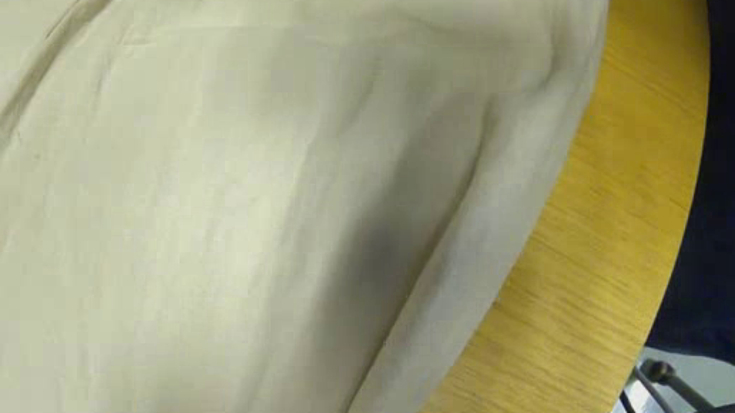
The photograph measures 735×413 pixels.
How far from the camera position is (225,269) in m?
0.132

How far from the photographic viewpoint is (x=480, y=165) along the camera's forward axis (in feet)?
0.447

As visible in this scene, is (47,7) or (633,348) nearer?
(633,348)

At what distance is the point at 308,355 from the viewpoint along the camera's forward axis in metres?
0.124

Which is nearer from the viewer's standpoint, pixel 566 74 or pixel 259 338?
pixel 259 338

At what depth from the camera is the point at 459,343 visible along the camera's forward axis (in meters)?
0.122

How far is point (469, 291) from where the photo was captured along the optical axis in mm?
125

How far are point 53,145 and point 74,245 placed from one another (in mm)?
50

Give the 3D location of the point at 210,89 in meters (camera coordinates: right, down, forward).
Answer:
(-0.054, -0.050, 0.152)

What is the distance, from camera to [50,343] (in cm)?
12.4

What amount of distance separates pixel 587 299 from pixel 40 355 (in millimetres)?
186

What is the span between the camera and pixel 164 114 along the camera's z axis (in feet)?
0.490

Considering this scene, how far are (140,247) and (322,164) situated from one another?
66 mm

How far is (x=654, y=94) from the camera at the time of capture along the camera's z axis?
5.77 inches

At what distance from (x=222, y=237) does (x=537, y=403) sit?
11.2 centimetres

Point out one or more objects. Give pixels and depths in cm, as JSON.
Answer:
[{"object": "wooden table", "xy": [567, 343], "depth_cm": 12.2}, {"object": "cream trousers", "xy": [198, 188], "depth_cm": 14.0}]

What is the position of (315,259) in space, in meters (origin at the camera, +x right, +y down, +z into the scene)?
(-0.015, 0.017, 0.131)

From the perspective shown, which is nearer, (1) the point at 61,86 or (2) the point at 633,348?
(2) the point at 633,348
